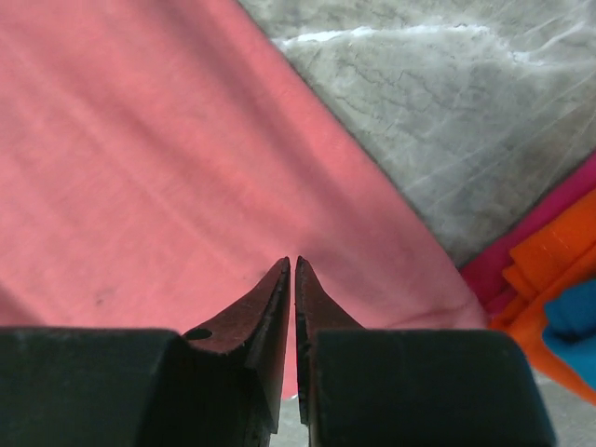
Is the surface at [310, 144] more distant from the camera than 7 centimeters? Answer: Yes
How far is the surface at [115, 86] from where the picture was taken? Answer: 14.3 centimeters, roughly.
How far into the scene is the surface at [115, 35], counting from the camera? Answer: 13.4 centimeters or so.
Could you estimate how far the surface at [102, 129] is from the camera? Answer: I'd say 15.0 centimeters.
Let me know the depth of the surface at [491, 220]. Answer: It's roughly 16.4 centimeters from the lens.
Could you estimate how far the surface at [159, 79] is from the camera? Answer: Roughly 14.1 centimeters.
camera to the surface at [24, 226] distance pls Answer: Estimated at 17.3 centimeters.
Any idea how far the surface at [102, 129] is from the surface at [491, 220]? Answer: Close to 17.2 centimeters.
